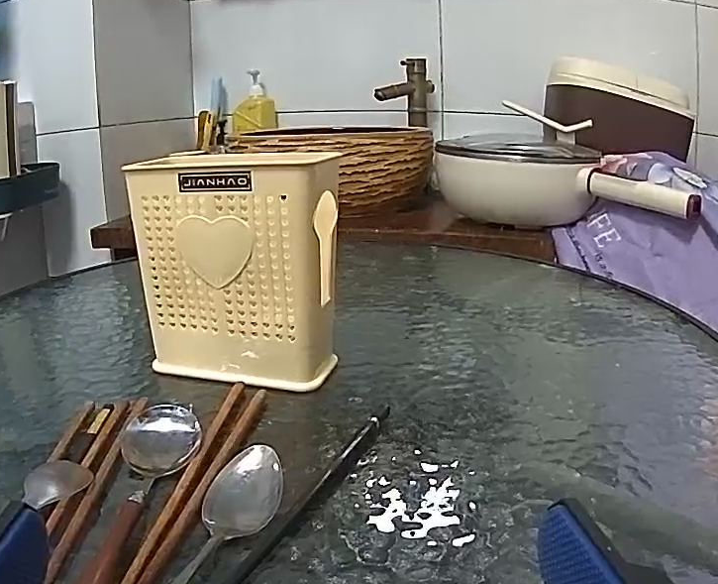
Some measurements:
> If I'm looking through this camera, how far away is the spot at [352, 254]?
around 31.7 inches
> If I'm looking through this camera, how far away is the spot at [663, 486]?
around 11.9 inches
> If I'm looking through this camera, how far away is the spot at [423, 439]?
around 14.0 inches
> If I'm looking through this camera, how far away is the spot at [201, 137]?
around 53.4 inches
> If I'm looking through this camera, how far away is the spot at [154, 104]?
around 48.1 inches
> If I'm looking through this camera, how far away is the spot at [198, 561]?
around 9.4 inches
